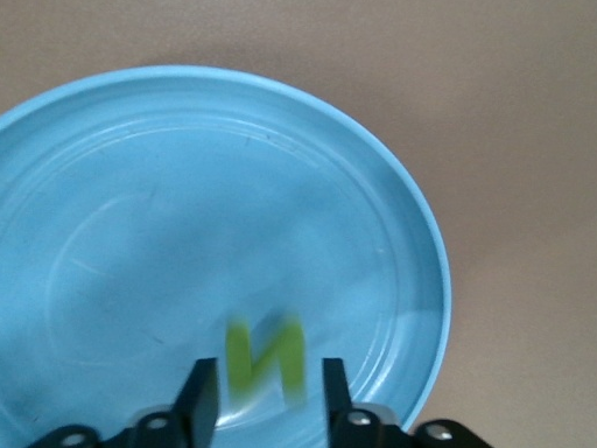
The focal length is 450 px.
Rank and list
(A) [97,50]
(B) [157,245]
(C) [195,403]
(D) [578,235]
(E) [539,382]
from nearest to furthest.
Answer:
(C) [195,403]
(A) [97,50]
(B) [157,245]
(D) [578,235]
(E) [539,382]

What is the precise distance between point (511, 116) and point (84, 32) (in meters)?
0.162

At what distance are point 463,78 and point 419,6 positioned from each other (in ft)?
0.107

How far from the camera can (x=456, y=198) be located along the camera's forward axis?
0.623ft

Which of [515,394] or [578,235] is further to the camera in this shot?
[515,394]

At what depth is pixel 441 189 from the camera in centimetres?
18.7

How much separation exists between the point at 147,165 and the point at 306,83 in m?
0.064

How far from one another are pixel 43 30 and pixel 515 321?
228mm

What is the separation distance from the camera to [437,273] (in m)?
0.171

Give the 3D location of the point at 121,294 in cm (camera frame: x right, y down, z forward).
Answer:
(-6.8, 2.7, 17.4)

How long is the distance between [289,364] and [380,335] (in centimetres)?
4.1

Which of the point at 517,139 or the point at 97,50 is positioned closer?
the point at 97,50

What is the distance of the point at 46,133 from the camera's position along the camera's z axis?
0.143 m

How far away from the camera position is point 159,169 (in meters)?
0.161

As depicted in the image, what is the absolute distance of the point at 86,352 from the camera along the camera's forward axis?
0.179m

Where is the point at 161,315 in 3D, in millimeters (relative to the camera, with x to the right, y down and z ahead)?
(-54, 36, 178)

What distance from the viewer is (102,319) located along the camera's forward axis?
176 millimetres

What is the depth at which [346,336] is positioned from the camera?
19.4cm

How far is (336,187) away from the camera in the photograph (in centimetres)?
17.0

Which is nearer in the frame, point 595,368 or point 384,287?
point 384,287

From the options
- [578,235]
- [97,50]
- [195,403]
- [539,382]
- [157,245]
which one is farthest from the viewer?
[539,382]

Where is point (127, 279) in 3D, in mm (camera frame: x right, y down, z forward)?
(-65, 21, 172)

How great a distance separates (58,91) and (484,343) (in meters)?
0.205
